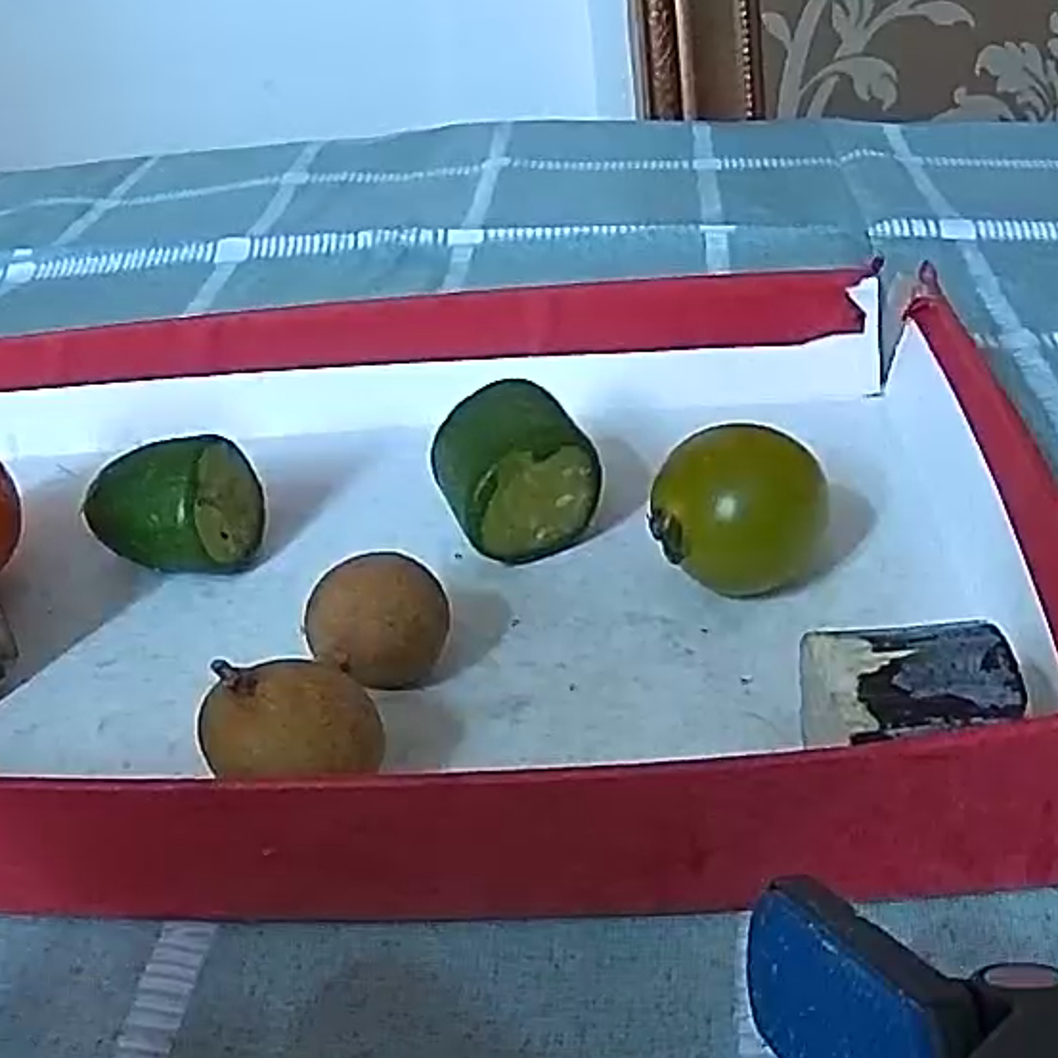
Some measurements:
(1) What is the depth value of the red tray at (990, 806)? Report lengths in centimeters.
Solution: approx. 19.5 cm
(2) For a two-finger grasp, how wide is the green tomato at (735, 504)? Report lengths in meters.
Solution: approx. 0.036 m
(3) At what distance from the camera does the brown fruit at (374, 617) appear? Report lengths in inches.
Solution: approx. 10.5 in
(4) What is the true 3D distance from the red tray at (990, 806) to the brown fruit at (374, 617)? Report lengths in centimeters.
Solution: approx. 11.9 cm
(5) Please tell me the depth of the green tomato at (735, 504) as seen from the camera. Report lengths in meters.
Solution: approx. 0.274 m
